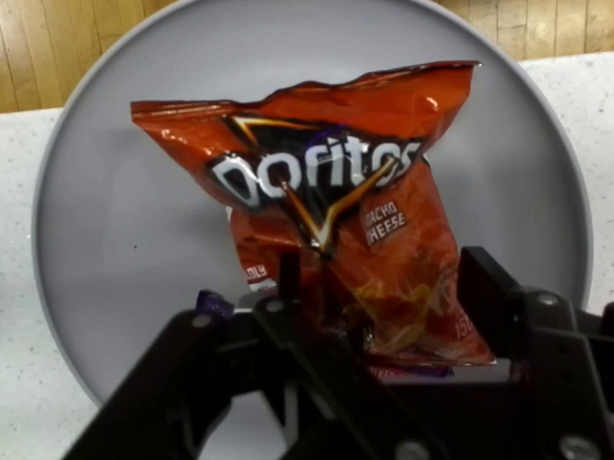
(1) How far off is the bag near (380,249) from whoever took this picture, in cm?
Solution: approximately 17.0cm
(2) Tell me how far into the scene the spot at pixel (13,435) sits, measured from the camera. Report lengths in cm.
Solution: approximately 28.3cm
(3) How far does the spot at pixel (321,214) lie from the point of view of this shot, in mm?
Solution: approximately 157mm
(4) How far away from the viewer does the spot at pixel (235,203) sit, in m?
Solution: approximately 0.170m
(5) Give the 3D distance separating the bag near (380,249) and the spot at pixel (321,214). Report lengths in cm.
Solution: approximately 2.8cm
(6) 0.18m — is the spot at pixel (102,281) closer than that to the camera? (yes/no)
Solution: no
